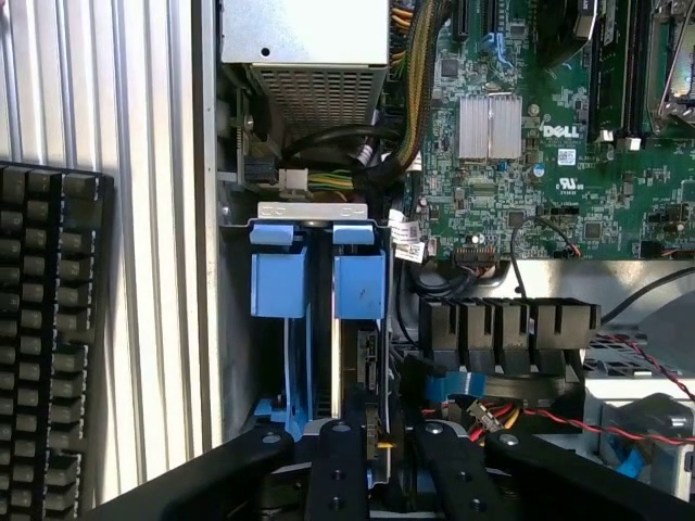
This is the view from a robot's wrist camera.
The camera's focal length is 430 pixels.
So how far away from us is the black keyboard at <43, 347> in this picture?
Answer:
About 30.9 centimeters
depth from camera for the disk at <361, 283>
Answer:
About 17.7 centimeters
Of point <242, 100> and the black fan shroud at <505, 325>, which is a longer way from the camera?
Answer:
The black fan shroud at <505, 325>
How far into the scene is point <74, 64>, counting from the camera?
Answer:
About 32.1 centimeters
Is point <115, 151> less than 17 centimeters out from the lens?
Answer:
No
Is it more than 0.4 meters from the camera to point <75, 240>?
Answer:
No
